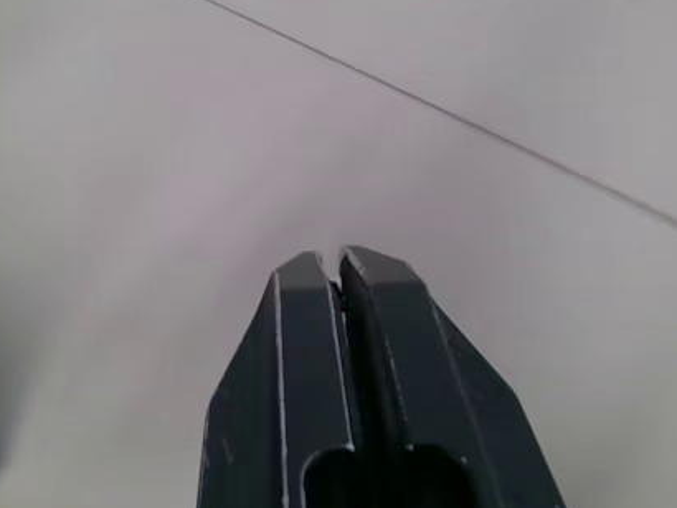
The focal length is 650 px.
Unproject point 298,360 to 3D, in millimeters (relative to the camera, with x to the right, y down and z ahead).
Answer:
(-4, 11, 69)

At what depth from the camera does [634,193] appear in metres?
0.20

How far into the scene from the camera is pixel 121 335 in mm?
177

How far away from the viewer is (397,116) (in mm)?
227

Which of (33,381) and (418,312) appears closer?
(418,312)

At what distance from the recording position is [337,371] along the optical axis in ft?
0.23

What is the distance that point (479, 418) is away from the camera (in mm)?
66

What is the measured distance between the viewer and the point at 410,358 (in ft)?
0.23

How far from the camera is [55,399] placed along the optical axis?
16.7cm

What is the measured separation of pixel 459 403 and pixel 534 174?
0.516 ft

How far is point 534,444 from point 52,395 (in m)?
0.14

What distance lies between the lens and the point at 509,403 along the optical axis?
68 millimetres

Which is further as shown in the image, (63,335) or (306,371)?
(63,335)

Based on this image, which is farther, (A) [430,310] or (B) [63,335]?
(B) [63,335]

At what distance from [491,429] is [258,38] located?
22.0 cm

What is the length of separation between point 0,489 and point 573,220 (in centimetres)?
17.4

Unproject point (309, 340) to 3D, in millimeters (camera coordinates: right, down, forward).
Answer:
(-3, 10, 72)

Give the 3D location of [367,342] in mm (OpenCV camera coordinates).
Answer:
(3, 10, 74)

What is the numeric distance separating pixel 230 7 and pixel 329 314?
0.739 ft

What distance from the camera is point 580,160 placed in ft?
0.70
